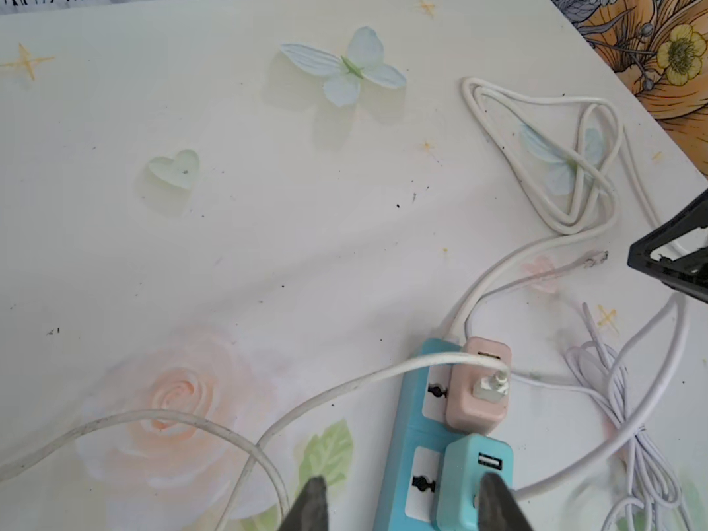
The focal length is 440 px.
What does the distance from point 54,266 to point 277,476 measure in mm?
182

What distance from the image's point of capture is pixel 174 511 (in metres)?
0.253

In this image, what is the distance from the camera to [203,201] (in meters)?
0.337

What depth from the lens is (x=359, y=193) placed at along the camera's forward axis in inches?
14.40

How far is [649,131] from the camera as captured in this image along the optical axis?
48.3 centimetres

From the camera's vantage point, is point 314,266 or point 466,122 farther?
point 466,122

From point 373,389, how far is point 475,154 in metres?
0.233

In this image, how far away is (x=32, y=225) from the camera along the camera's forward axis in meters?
0.307

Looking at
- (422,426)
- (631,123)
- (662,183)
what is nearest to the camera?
(422,426)

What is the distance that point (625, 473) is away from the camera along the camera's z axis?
0.996 feet

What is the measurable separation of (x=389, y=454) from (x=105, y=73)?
1.120ft

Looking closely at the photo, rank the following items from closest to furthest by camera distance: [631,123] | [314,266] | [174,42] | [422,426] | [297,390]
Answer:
[422,426], [297,390], [314,266], [174,42], [631,123]

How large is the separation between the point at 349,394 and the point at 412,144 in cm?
21.8

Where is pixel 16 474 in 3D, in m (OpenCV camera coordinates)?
(-0.166, 0.098, 0.249)

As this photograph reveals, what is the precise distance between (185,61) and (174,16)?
2.11 inches

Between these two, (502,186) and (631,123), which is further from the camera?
(631,123)

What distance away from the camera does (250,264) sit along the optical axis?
12.66 inches

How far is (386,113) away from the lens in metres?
0.412

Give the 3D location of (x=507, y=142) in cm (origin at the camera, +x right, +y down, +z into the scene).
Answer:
(15.5, -11.6, 42.8)

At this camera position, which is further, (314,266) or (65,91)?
(65,91)

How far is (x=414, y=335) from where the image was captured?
1.048 ft

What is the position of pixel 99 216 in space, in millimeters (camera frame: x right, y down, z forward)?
(-166, -31, 318)

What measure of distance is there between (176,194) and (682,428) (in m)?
0.419
